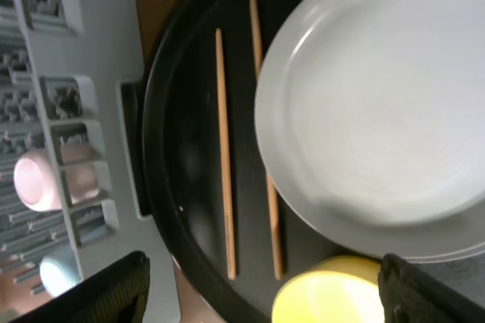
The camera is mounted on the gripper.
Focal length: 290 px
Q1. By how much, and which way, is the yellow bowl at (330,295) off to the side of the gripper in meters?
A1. Measured sideways from the fingers, the position of the yellow bowl at (330,295) is 0.057 m to the right.

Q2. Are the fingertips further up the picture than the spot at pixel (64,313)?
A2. Yep.

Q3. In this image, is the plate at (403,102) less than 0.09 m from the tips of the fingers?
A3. Nope.

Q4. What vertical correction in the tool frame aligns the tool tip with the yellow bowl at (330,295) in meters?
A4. The gripper's vertical error to the yellow bowl at (330,295), expressed in its own frame, is 0.135 m down.

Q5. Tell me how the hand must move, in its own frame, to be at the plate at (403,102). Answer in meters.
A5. Measured from the fingertips in the gripper's own frame, the plate at (403,102) lies 0.090 m to the right, 0.028 m up and 0.115 m forward.

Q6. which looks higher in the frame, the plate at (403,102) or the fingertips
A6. The plate at (403,102) is higher in the frame.

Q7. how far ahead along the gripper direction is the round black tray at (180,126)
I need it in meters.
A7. The approach depth from the fingertips to the round black tray at (180,126) is about 0.212 m.

